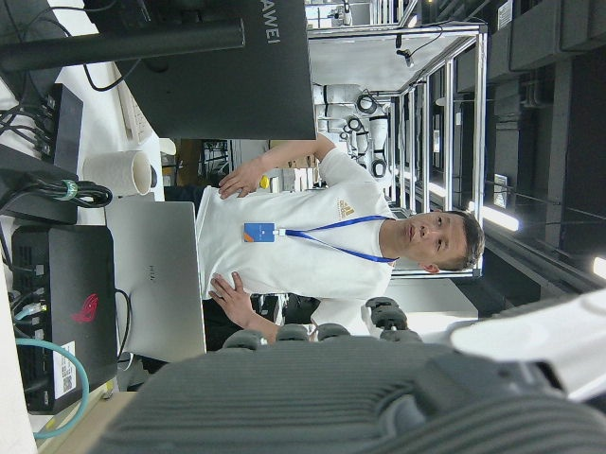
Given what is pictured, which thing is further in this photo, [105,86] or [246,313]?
[246,313]

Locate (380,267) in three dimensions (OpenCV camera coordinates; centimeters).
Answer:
(19.3, 9.4, 112.0)

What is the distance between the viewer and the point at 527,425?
0.070m

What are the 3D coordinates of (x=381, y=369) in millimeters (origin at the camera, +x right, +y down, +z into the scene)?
(17, 32, 100)

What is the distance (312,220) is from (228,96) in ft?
1.464

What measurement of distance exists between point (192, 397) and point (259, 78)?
681mm

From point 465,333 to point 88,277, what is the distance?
702mm

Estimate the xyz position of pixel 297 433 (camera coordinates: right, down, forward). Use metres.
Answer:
(-0.001, 0.039, 0.083)

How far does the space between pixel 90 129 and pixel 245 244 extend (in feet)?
1.522

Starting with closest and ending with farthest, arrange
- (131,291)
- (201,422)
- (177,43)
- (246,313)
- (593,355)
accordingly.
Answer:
(201,422), (593,355), (177,43), (131,291), (246,313)

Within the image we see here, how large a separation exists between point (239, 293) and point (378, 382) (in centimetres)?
102.9

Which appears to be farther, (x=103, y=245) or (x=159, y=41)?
(x=103, y=245)

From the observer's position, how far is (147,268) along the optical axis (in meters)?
0.867

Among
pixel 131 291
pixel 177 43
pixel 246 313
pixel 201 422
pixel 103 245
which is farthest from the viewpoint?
pixel 246 313

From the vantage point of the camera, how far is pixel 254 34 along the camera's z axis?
2.127 feet

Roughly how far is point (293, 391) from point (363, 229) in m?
1.036

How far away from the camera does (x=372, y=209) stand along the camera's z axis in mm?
1139

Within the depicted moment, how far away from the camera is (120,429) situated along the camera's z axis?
0.090m

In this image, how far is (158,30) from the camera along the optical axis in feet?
1.884

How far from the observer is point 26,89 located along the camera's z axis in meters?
0.668

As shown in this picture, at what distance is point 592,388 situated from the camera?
0.142 meters

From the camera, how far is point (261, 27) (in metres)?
0.638

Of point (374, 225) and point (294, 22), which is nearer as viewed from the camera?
point (294, 22)
